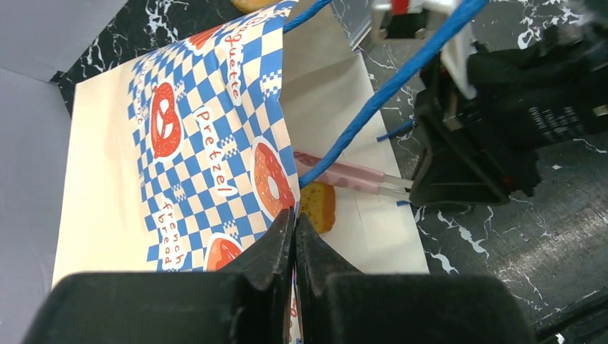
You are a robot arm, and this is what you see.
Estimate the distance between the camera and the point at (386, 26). Around 16.8 cm
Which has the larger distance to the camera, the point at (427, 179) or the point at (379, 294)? The point at (427, 179)
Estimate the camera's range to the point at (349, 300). Around 3.2 cm
